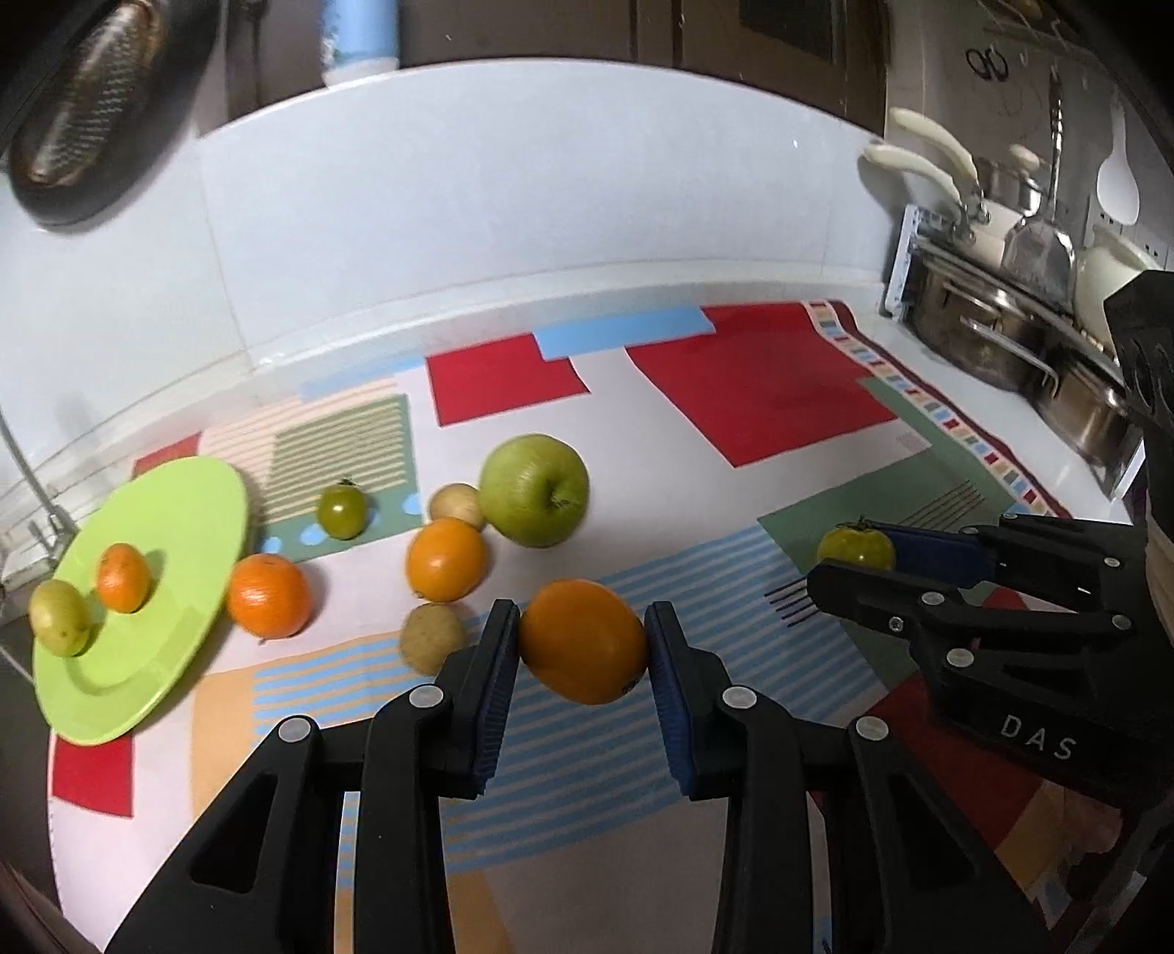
Query: What's the big green apple's width in metres? No need to be exact. Leave out the unit.
Result: 0.05
Query: Which of these two is further from the camera: the rack, the small green tomato?
Result: rack
Query: the depth at the big green apple in metres? No need to be exact. Leave out the unit.
Result: 0.18
